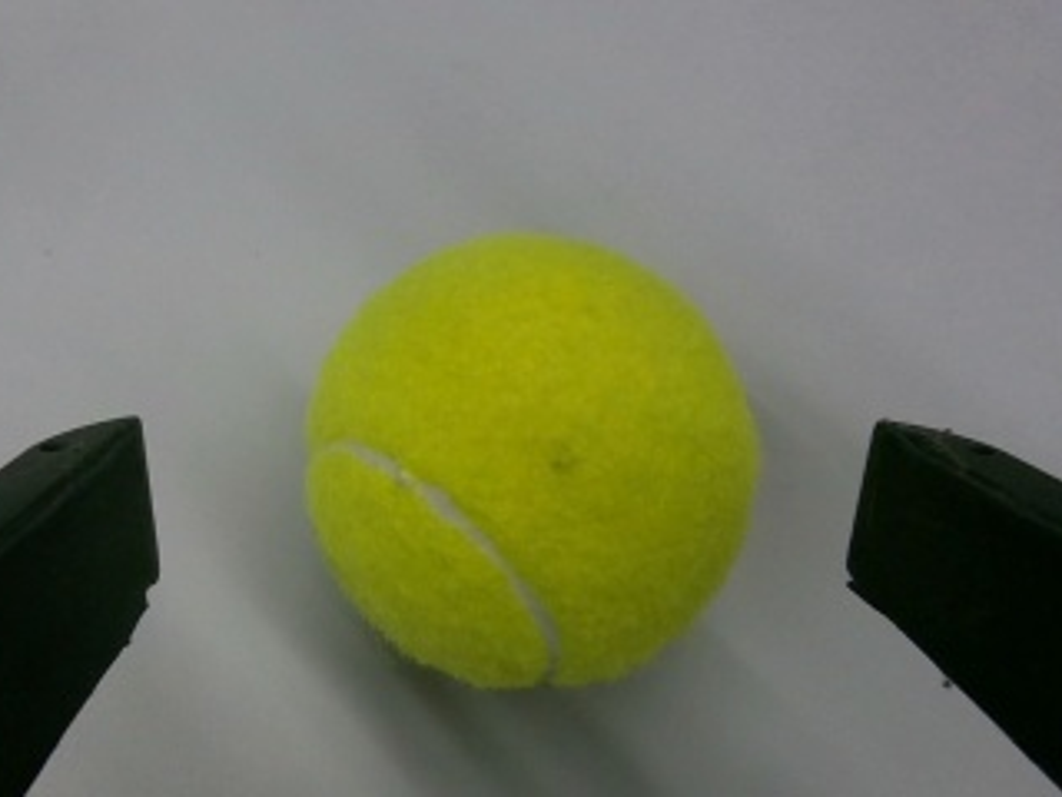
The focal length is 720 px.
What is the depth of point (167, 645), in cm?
13.7
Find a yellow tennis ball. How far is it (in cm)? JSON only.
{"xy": [529, 459], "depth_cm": 8.1}
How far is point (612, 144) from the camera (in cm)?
17.1
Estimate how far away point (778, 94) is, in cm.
17.5
